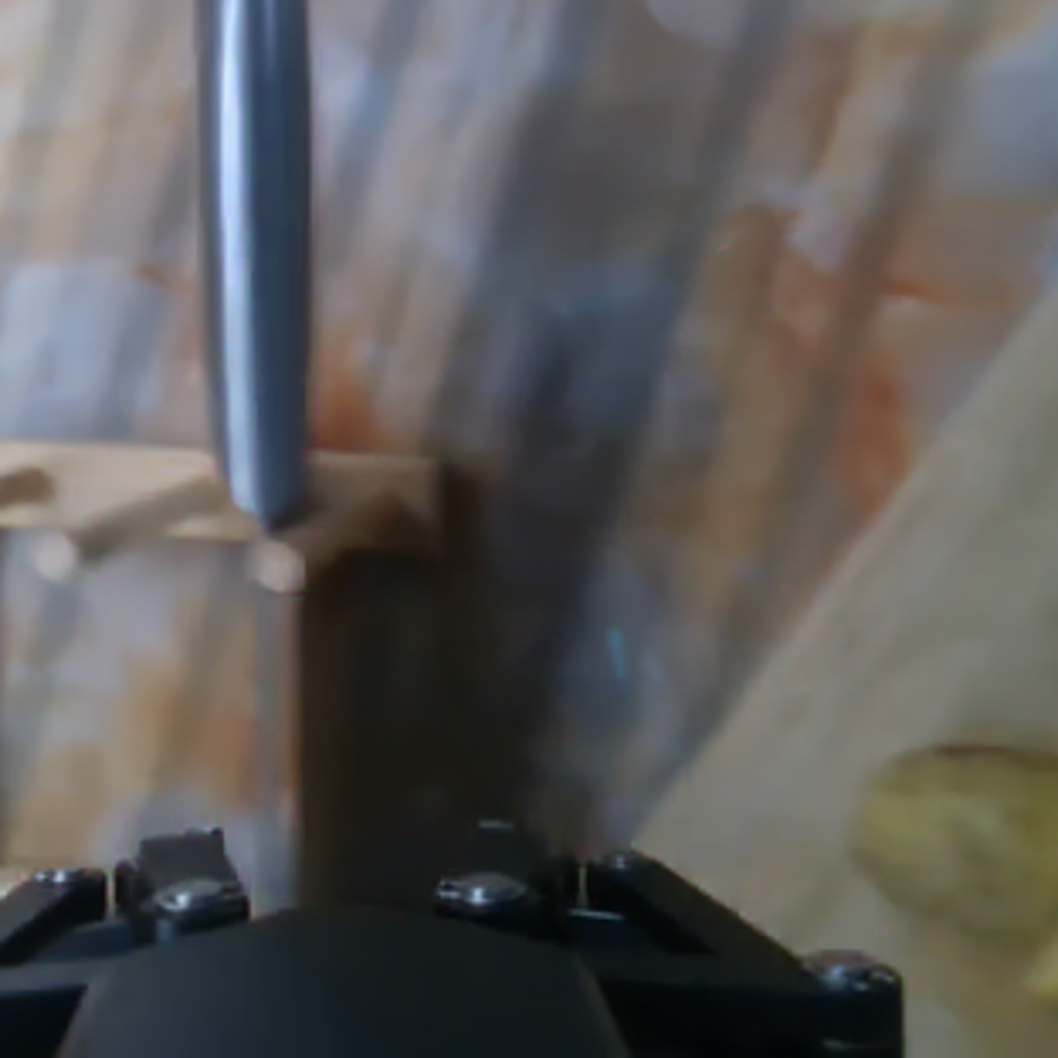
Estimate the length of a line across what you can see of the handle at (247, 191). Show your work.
True span ≈ 1.9 cm
Endpoints: (201, 191), (310, 191)
Span in the image = 310 − 201 = 109 px
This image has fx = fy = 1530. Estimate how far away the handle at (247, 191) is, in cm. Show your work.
Distance = focal length × true span ÷ span in the image = 1530 × 1.9 ÷ 109 = 26.7 cm
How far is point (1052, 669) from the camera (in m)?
0.324
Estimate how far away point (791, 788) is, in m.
0.338
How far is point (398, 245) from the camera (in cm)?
36.3
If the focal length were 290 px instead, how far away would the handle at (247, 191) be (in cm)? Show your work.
Distance = focal length × true span ÷ span in the image = 290 × 1.9 ÷ 109 = 5.1 cm
